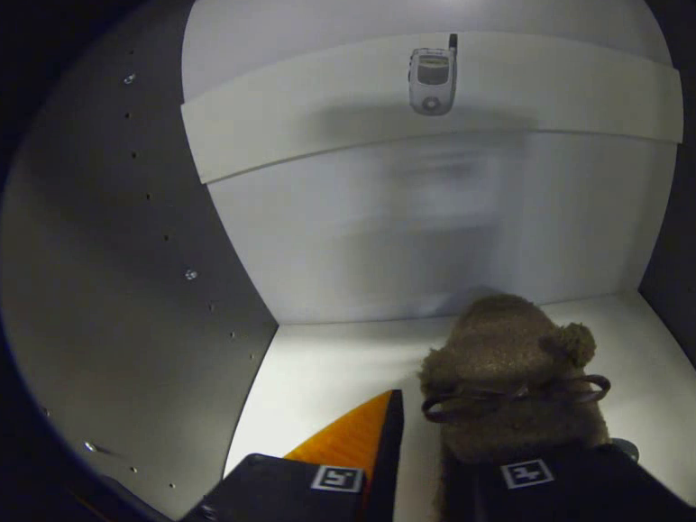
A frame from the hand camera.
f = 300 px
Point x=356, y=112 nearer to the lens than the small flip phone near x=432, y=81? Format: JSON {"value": false}
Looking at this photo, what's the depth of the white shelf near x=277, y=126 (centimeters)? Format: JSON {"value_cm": 16.0}
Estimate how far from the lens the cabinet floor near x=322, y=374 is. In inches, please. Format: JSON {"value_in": 8.0}
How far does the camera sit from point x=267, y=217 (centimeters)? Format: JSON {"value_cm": 20.2}
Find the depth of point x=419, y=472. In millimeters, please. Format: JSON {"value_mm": 116}
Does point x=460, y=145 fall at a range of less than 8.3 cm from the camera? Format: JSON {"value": false}
